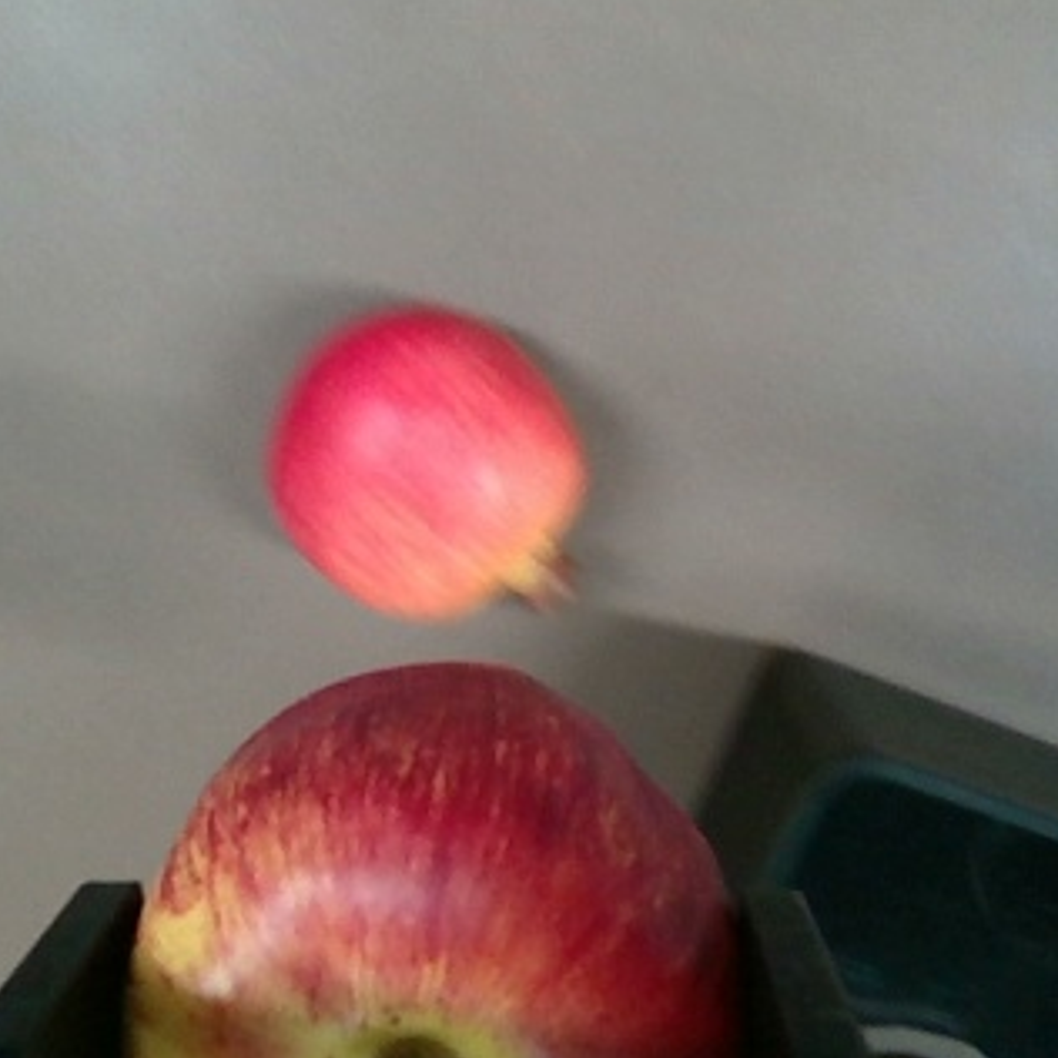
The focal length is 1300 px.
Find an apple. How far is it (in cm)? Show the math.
Location: (436, 996)
Edges: (132, 970), (734, 970)
Size in pixels = 734 − 132 = 602 px
Actual size ≈ 6.4 cm
Distance from the camera = focal length × actual size / size in pixels = 1300 × 6.4 / 602 = 13.8 cm
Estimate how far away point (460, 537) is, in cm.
30.5
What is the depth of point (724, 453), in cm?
37.1
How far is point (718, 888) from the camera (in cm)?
14.7
